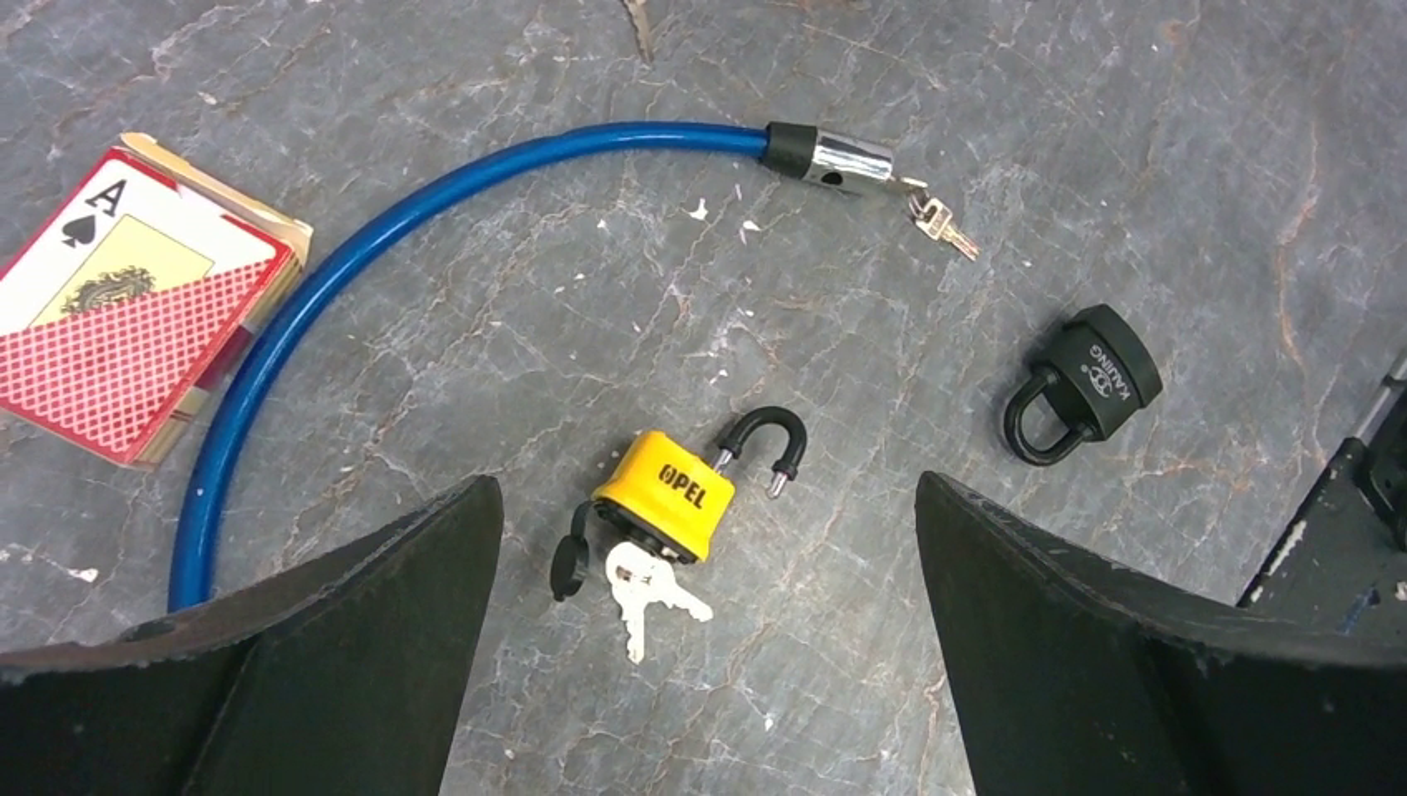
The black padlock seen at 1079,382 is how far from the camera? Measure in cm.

It's about 35.4 centimeters away.

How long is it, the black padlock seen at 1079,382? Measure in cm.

8.8 centimeters, roughly.

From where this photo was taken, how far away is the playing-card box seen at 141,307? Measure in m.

Close to 0.239 meters.

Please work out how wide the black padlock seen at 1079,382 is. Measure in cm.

I'd say 5.5 centimeters.

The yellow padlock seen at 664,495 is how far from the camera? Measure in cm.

Estimated at 27.7 centimeters.

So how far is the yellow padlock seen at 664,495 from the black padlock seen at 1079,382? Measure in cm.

Just about 21.9 centimeters.

